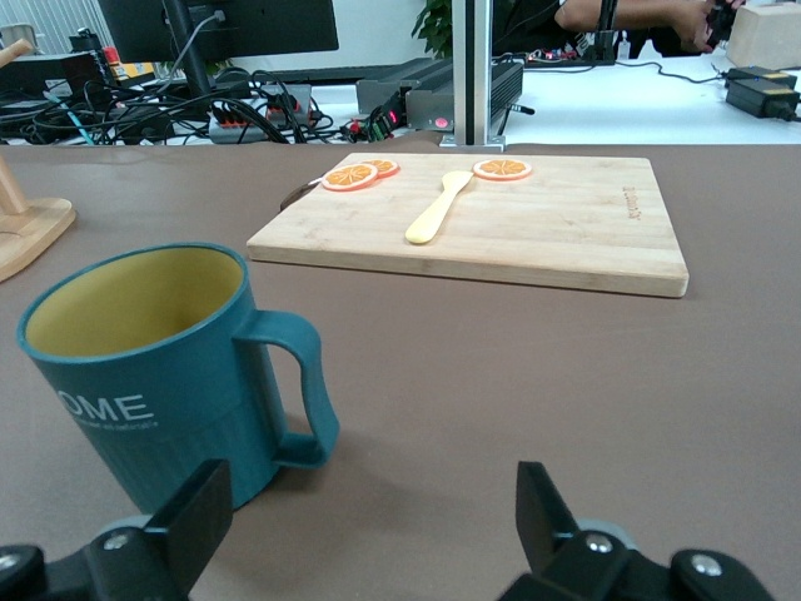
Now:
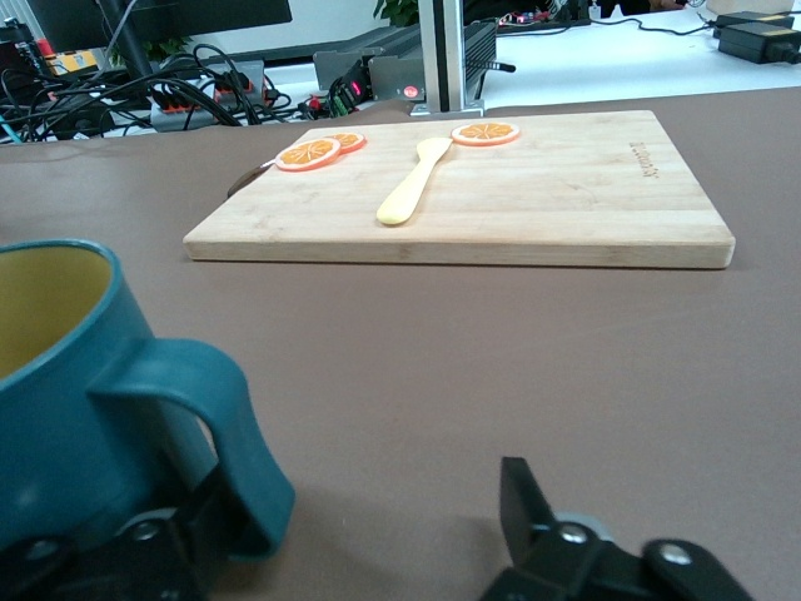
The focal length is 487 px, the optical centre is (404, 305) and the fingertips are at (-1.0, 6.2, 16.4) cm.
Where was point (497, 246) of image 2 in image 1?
[500, 266]
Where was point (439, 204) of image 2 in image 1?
[457, 229]
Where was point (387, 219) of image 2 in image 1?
[414, 239]
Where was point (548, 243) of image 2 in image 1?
[541, 267]
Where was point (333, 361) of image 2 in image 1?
[365, 346]
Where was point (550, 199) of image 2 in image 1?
[547, 231]
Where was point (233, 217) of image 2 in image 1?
[287, 227]
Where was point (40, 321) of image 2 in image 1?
[176, 299]
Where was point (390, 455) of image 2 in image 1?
[405, 414]
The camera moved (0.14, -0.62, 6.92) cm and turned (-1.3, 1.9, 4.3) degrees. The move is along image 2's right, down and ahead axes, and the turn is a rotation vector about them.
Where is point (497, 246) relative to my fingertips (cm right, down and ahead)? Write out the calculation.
Match in image 1: (500, 266)
Lens distortion: small
Corrected for the turn = (500, 266) rotated by (1.3, -1.9, -4.3) degrees = (480, 249)
Parallax in x = 480 − 497 = -17 px
Pixels from centre = 480 − 404 = 76 px
Depth = (focal length × move right − pixels from centre × move ahead) / parallax = (487 × 0.14 − 76 × 6.92) / (-17) = (68.18 − 525.92) / (-17) = -457.74 / (-17) = 26.9 cm
Right of the camera = (x − centre x) × depth / focal length = (497 − 404) × 26.9 / 487 = 5.1 cm
Down from the camera = (y − centre y) × depth / focal length = (246 − 305) × 26.9 / 487 = -3.3 cm
Offset = (right, down, depth) − fingertips = (5.1, -3.3, 26.9) − (-1.0, 6.2, 16.4) = (6.1, -9.5, 10.5) cm
If I closed now, would that point be between the fingertips? no
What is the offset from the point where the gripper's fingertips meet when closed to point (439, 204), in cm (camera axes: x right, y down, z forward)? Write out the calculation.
Match in image 1: (457, 229)
Lens distortion: small, but the point shifts too little to triangulate reliably
Depth ≈ 31.9 cm
Right of the camera = (x − centre x) × depth / focal length = (439 − 404) × 31.9 / 487 = 2.3 cm
Down from the camera = (y − centre y) × depth / focal length = (204 − 305) × 31.9 / 487 = -6.6 cm
Offset = (right, down, depth) − fingertips = (2.3, -6.6, 31.9) − (-1.0, 6.2, 16.4) = (3.3, -12.8, 15.5) cm
If I closed now, would that point be between the fingertips? no
